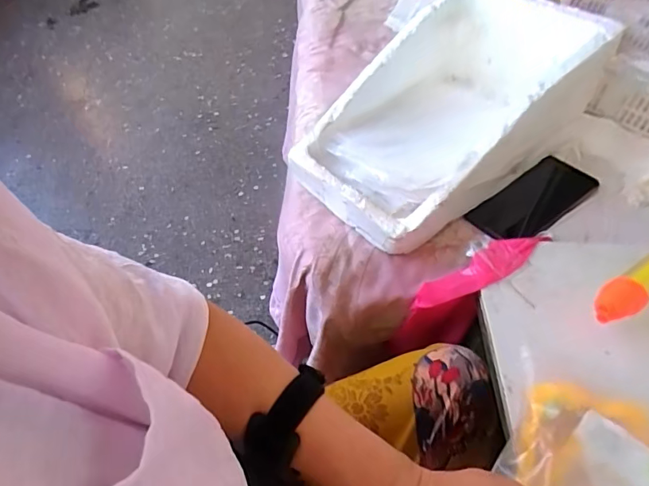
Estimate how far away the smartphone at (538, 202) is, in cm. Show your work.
Opposite edges: (486, 235), (578, 169)
Actual span parallel to the image plane ~ 14.3 cm
Span in the image = sqrt((578 - 486)**2 + (235 - 169)**2) = 113 px
Focal length ~ 440 px
Depth = focal length * actual span / span in the image = 440 * 14.3 / 113 = 55.7 cm
